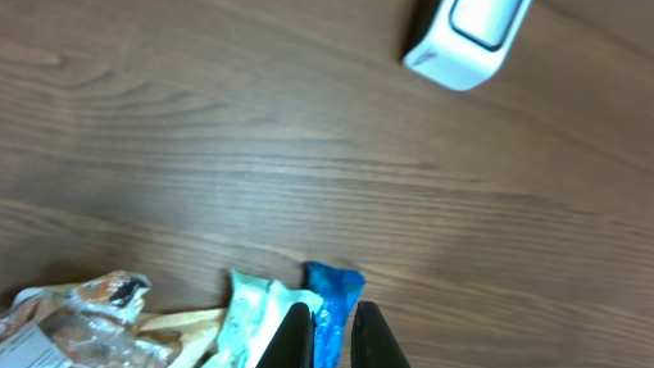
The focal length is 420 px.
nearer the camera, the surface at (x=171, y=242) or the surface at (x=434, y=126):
the surface at (x=171, y=242)
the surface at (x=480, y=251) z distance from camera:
482 mm
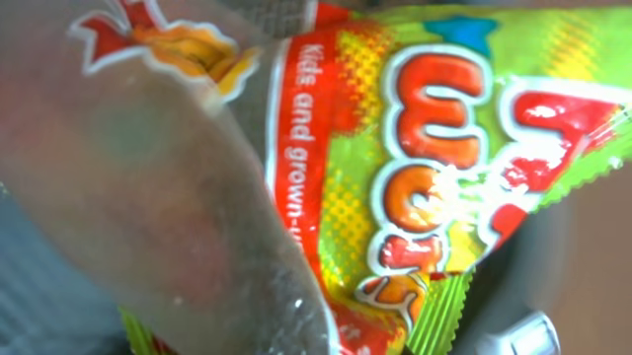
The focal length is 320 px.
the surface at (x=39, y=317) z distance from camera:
258 mm
